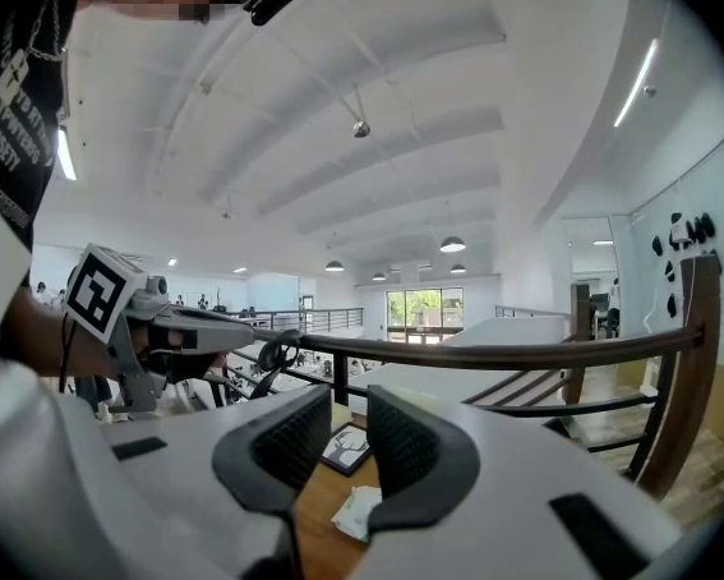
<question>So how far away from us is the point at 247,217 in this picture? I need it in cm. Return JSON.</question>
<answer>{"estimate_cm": 435.1}</answer>
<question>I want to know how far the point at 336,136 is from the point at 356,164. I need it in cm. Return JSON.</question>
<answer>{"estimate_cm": 70.0}</answer>
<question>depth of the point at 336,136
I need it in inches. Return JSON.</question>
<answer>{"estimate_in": 96.8}</answer>
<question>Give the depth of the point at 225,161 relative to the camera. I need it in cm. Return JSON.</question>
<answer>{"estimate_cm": 249.2}</answer>
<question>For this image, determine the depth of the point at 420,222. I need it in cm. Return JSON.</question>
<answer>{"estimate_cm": 496.8}</answer>
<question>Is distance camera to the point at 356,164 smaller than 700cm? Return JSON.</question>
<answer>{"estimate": true}</answer>
